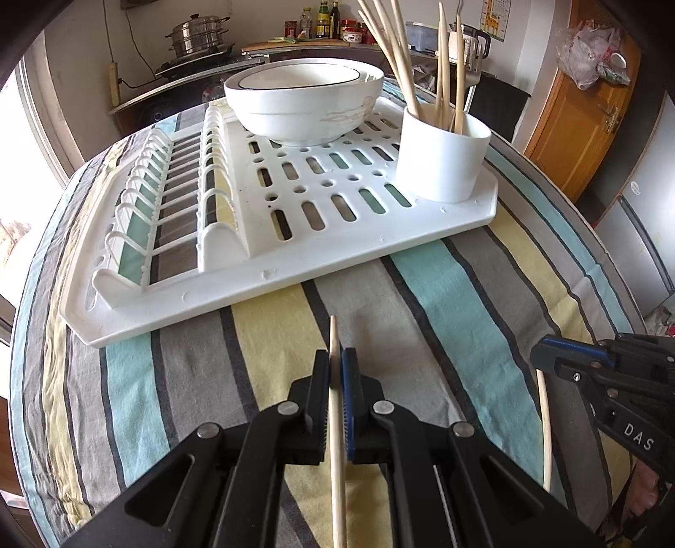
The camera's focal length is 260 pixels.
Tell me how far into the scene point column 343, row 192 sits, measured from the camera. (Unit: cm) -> about 18.7cm
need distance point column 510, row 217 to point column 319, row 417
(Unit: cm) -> about 23.8cm
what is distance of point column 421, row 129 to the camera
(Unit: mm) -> about 140mm
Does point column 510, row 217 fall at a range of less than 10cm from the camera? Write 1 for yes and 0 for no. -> 0
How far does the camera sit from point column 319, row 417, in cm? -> about 7.7cm
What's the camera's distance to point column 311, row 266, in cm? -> about 14.4cm
